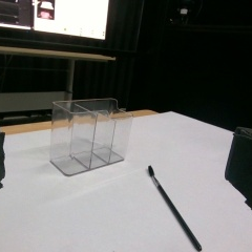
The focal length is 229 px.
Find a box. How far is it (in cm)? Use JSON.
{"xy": [91, 136], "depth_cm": 34.5}
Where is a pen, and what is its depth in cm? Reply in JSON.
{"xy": [174, 208], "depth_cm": 29.8}
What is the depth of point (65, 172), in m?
0.34
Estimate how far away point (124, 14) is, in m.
2.43
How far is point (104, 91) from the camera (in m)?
2.73
